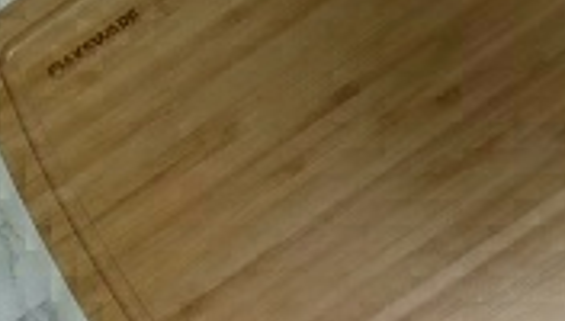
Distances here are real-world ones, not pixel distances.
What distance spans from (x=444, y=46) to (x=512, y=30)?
0.031 m

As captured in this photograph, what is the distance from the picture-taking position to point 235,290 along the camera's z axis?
17.99 inches

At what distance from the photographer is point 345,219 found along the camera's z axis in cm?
44.7

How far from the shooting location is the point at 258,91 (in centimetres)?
46.5

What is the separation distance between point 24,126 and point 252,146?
0.369 feet

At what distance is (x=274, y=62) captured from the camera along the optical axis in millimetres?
464

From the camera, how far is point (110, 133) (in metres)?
0.483

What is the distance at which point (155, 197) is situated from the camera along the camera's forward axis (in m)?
0.473

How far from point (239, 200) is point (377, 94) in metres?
0.080

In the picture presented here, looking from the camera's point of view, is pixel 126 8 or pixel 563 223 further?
pixel 126 8

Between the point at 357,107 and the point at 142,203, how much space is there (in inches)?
4.32

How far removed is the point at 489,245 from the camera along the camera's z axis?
16.93 inches

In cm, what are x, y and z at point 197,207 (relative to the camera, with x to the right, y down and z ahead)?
(-3.8, 2.2, 46.6)

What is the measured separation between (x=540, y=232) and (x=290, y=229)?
11.3 cm

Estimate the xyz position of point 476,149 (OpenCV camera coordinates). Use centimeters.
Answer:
(8.6, -0.5, 43.5)

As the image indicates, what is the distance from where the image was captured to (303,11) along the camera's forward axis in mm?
463

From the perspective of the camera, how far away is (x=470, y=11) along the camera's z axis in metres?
0.443

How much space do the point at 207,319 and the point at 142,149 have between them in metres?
0.085

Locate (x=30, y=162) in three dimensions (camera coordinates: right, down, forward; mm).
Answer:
(-117, 1, 494)
